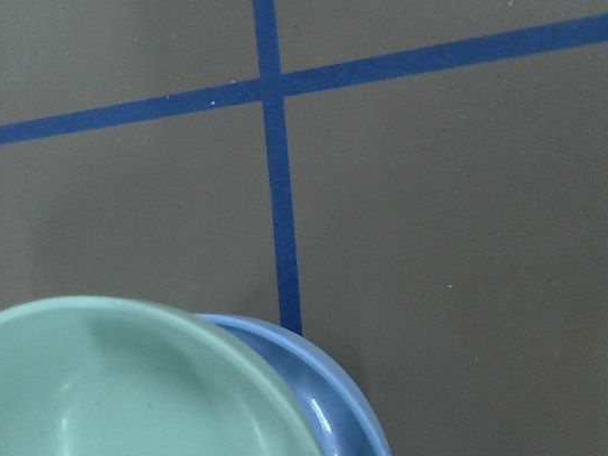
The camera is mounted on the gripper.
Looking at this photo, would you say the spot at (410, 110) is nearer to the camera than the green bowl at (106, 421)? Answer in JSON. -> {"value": false}
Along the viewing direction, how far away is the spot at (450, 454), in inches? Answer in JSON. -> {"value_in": 8.4}
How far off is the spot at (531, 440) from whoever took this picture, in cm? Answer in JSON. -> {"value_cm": 20.5}
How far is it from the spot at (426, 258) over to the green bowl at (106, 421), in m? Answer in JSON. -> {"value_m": 0.136}
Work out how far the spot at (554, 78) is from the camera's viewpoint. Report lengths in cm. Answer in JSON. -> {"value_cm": 19.9}
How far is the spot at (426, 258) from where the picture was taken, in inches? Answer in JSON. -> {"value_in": 8.4}
